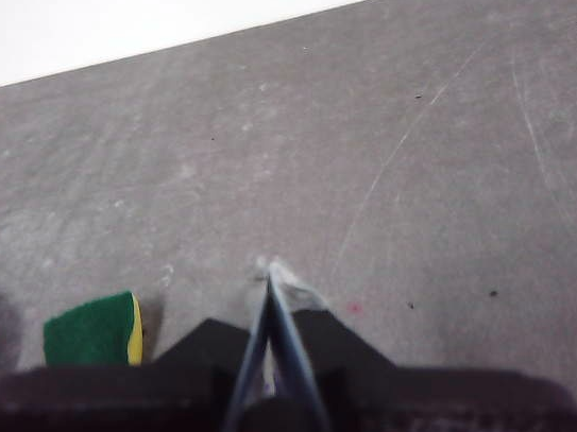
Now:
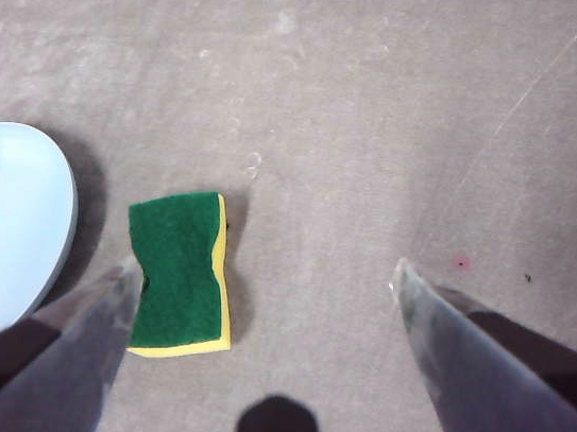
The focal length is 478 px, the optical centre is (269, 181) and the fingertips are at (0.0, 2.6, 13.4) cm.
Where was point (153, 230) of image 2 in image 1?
[68, 336]
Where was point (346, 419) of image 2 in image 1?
out of view
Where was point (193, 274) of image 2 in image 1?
[109, 365]
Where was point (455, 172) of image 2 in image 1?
[336, 242]
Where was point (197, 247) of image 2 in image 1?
[112, 344]
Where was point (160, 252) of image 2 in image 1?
[75, 353]
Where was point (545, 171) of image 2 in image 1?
[403, 226]
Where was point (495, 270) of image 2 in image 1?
[383, 306]
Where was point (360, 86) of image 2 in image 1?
[252, 200]
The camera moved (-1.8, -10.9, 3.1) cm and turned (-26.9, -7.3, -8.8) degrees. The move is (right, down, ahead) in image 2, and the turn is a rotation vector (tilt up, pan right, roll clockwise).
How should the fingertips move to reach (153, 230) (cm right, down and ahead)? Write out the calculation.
In image 1: (68, 336)
Lens distortion: small
Corrected for the turn = (68, 336) rotated by (26.9, 7.3, 8.8) degrees = (138, 79)
Disparity in y = 79 - 230 = -151 px
Pixels from centre = 79 - 181 = -102 px
Depth = (focal length * move down - pixels from centre * move ahead) / disparity = (478 * (-10.9) - (-102) * 3.1) / (-151) = (-5210.2 - (-316.2)) / (-151) = -4894 / (-151) = 32.4 cm
Right of the camera = (x - centre x) * depth / focal length = (153 - 269) * 32.4 / 478 = -7.9 cm
Down from the camera = (y - centre y) * depth / focal length = (230 - 181) * 32.4 / 478 = 3.3 cm
From the fingertips = (right, down, depth) - fingertips = (-7.9, 3.3, 32.4) - (0.0, 2.6, 13.4) = (-7.9, 0.7, 19.0) cm
Between the fingers? no
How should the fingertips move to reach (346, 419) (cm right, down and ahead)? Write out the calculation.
In image 1: out of view, so can't triangulate
Depth by eye: about 27.8 cm
Right of the camera = (x - centre x) * depth / focal length = (346 - 269) * 27.8 / 478 = 4.5 cm
Down from the camera = (y - centre y) * depth / focal length = (419 - 181) * 27.8 / 478 = 13.8 cm
From the fingertips = (right, down, depth) - fingertips = (4.5, 13.8, 27.8) - (0.0, 2.6, 13.4) = (4.5, 11.2, 14.4) cm
Between the fingers? no
